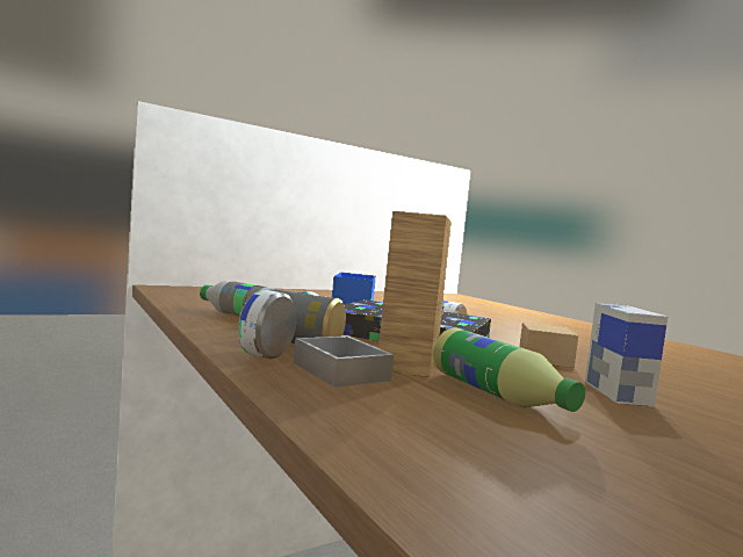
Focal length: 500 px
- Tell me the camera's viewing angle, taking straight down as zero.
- 85 degrees.
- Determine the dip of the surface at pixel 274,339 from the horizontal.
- 90 degrees.
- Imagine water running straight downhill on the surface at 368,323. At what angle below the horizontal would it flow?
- 89 degrees.
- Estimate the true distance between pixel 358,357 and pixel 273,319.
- 12.9 cm.
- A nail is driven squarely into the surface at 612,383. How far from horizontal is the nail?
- 0 degrees.
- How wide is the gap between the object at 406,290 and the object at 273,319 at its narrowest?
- 11.7 cm.
